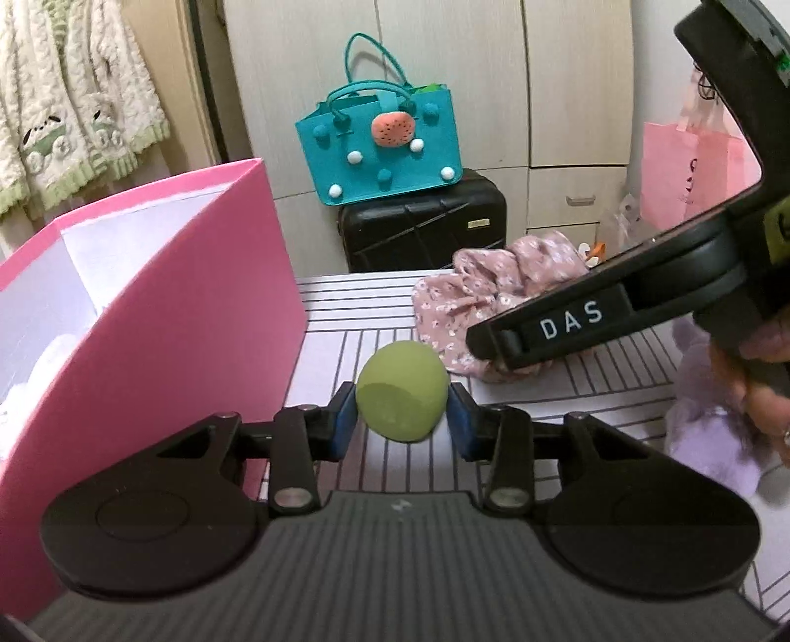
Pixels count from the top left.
**Question:** In the robot's view, is the green sponge wider than 2 centimetres? (Y/N)
**Answer:** Y

**Question:** Reply with right or left: which side of the pink bag located at (697, 161) is the green sponge on in the image?
**Answer:** left

**Question:** Does sliding the pink bag located at (697, 161) across to the green sponge bring it closer to the camera or take it farther from the camera?
**Answer:** closer

